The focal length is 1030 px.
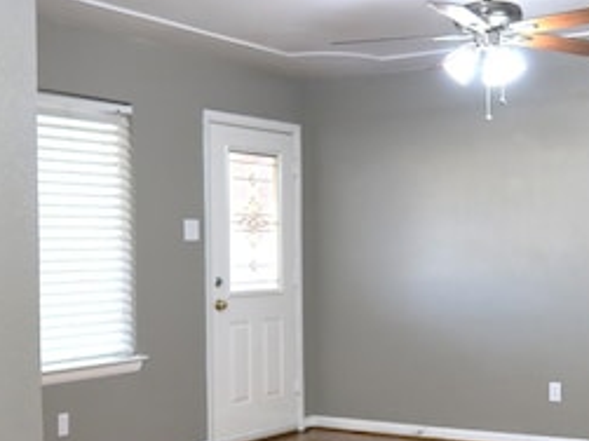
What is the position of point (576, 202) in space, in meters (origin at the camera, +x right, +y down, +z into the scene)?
(1.72, -0.11, 6.26)

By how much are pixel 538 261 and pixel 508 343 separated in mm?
560

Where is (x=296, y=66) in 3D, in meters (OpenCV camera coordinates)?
(0.02, -0.99, 6.75)

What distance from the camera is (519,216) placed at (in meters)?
6.45

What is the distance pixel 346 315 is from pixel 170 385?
155 centimetres

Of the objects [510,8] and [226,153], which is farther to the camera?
[226,153]

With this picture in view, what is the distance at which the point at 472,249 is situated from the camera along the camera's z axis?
6624 millimetres

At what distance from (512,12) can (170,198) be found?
2.54 m

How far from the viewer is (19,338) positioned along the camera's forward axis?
3.32 m

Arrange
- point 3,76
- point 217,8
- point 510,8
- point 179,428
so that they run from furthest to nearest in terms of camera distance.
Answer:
point 179,428 > point 217,8 > point 510,8 > point 3,76

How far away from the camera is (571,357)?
6.24 m

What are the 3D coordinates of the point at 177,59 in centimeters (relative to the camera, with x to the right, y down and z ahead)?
(-69, -94, 618)

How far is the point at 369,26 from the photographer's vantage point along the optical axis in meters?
5.62

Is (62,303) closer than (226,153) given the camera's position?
Yes

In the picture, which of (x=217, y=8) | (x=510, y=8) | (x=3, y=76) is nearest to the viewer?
(x=3, y=76)

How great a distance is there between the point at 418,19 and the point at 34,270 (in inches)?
112

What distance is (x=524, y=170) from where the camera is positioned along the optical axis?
646 cm

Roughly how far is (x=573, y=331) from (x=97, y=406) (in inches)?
114

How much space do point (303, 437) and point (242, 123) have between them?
2143 millimetres

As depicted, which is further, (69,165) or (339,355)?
(339,355)

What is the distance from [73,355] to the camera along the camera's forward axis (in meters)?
5.50

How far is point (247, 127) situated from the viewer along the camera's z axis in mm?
6731

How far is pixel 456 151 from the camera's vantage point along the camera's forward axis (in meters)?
6.71
